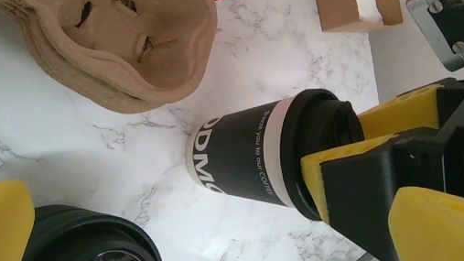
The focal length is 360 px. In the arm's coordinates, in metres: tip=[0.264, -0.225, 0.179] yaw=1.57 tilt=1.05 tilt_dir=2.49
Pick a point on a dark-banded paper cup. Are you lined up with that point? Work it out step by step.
Dark-banded paper cup: at (251, 151)
Spot straight below the gripper: (7, 187)
Offset right in the picture ≈ 0.121 m
Offset up in the picture ≈ 0.024 m
Picture right, in the arm's axes = (cos(yaw), sin(yaw)) = (cos(1.57), sin(1.57)) = (0.001, 1.000)
Picture up, in the arm's axes = (-sin(yaw), cos(yaw)) = (-1.000, 0.001)
Move = offset right × picture right + offset up × picture up = 0.121 × (0.001, 1.000) + 0.024 × (-1.000, 0.001) = (-0.024, 0.121) m
Goal = tip + move = (0.264, -0.225) + (-0.024, 0.121) = (0.240, -0.104) m
Distance to move = √((-0.024)² + 0.121²) = 0.123 m
Lined up (within 0.02 m)? 0.123 ≥ 0.02, so no
